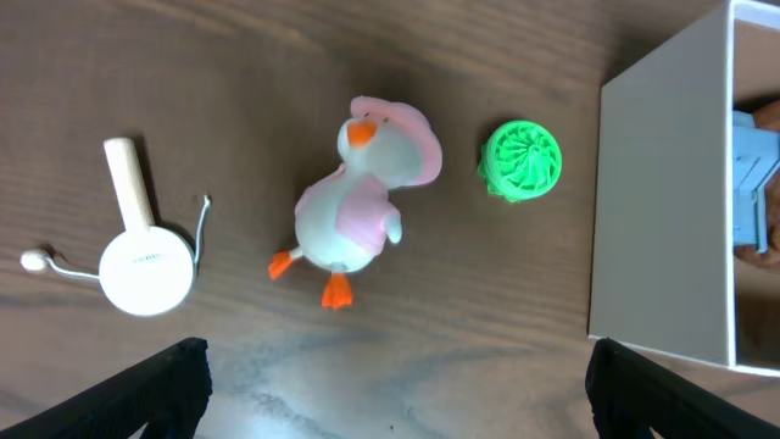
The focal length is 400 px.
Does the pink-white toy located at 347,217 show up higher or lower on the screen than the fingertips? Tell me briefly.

The pink-white toy located at 347,217 is higher in the camera image.

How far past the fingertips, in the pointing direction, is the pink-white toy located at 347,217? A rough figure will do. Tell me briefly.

Still 12cm.

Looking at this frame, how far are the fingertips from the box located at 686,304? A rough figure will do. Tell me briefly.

It's 18cm.

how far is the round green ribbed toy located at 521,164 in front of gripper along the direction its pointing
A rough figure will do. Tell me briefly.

About 18cm.

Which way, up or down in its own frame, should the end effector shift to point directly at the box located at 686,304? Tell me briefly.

Shift down.

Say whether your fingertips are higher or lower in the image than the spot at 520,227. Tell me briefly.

In the image, the fingertips appear lower than the spot at 520,227.

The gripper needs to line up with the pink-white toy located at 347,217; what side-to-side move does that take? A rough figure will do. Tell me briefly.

Close to 2cm to the left.

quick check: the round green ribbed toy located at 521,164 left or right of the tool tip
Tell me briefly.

Right, no doubt.

